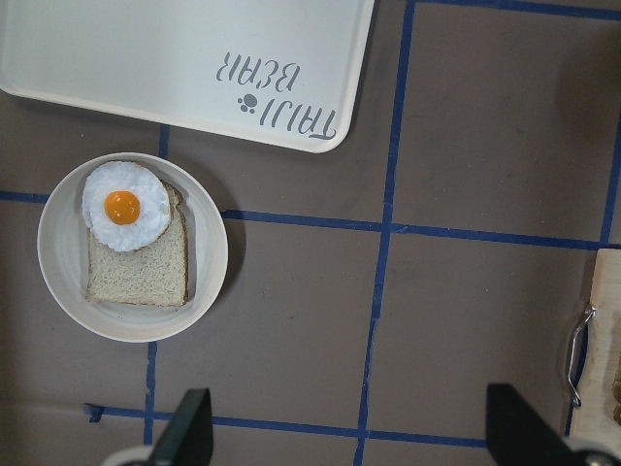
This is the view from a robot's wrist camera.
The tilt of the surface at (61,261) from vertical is 54°.
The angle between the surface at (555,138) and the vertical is 90°.
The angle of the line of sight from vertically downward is 7°.
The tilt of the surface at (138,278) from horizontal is 0°.
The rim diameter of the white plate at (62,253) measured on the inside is 18.7 centimeters.
